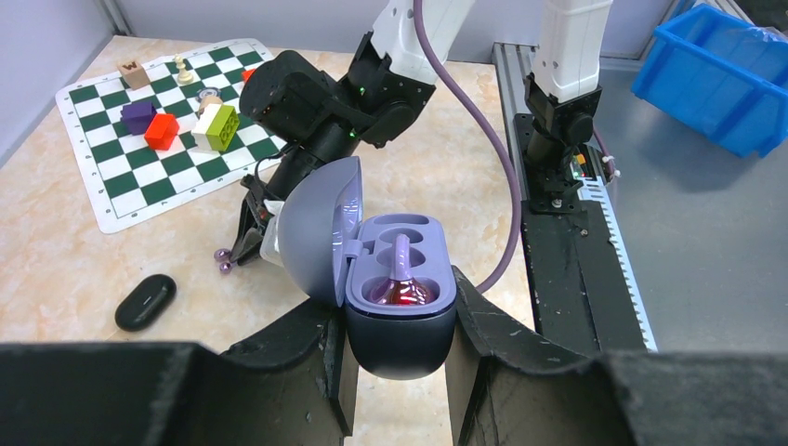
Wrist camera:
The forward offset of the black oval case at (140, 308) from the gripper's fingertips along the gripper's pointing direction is 0.117 m.
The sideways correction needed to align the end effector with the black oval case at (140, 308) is 0.270 m to the left.
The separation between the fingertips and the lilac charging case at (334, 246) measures 0.060 m.
